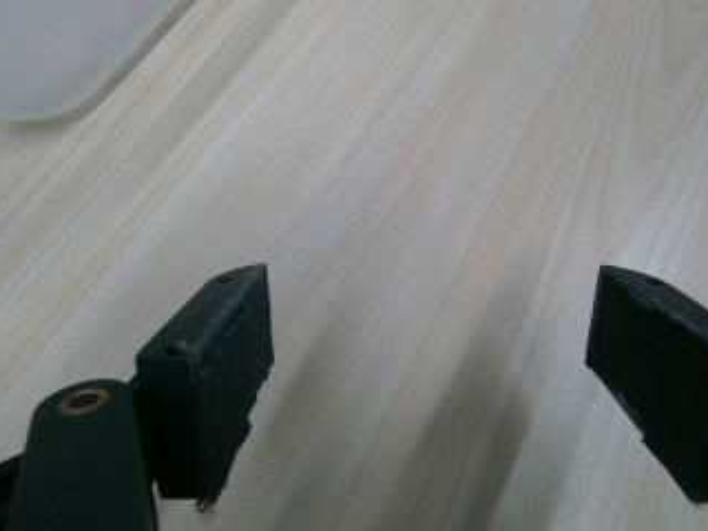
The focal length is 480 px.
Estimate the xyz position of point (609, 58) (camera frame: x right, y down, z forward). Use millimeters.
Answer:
(92, -74, 165)

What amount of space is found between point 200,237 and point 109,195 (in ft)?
0.099

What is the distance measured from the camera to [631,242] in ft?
0.455

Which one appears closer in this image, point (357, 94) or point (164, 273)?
point (164, 273)

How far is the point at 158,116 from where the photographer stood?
0.153 m

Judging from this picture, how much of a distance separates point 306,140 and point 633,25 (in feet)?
0.432

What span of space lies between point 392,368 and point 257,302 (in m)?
0.048

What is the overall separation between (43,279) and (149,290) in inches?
1.11

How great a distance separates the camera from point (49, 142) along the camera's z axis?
149 millimetres

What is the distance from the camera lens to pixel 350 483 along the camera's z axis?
4.53 inches

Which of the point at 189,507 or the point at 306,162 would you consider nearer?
the point at 189,507

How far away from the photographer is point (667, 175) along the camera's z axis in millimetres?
147

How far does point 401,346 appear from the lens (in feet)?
0.417

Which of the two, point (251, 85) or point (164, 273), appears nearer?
point (164, 273)

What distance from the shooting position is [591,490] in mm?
114

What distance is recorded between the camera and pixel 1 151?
0.148 meters

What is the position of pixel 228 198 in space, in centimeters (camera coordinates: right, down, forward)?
(-3.6, -2.0, 14.3)

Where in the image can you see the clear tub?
(32, 56)
